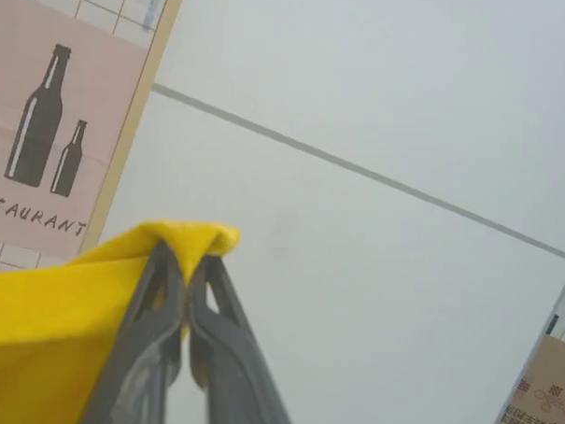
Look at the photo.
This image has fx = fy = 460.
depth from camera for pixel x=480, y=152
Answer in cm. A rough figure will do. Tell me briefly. 110 cm.
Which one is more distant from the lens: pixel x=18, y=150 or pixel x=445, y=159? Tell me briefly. Probably pixel x=445, y=159.
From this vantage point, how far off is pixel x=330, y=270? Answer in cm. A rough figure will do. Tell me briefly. That's 100 cm.
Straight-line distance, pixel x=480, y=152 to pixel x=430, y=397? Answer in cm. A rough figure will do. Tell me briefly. It comes to 59 cm.
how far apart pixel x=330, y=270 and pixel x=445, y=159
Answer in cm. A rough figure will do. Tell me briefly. Roughly 33 cm in a straight line.
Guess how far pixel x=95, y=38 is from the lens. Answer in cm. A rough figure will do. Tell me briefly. I'd estimate 59 cm.
